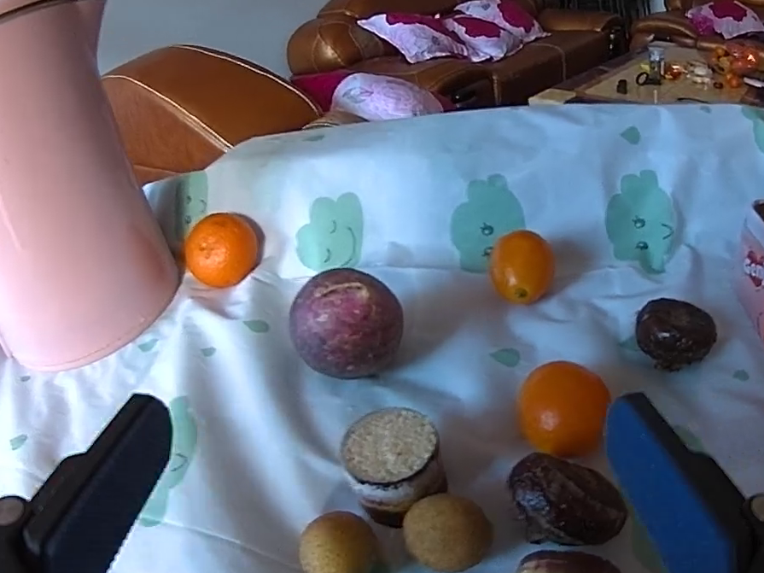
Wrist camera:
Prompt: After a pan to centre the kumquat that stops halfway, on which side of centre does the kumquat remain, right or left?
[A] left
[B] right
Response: B

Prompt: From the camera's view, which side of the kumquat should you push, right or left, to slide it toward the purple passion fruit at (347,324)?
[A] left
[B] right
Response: B

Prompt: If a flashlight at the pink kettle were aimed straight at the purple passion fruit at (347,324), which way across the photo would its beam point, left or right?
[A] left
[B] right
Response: B

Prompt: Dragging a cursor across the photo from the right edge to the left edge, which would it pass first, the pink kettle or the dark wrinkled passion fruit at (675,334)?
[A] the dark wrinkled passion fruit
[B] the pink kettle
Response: A

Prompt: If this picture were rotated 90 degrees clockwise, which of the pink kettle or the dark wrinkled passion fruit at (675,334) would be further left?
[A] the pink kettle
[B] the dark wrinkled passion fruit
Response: B

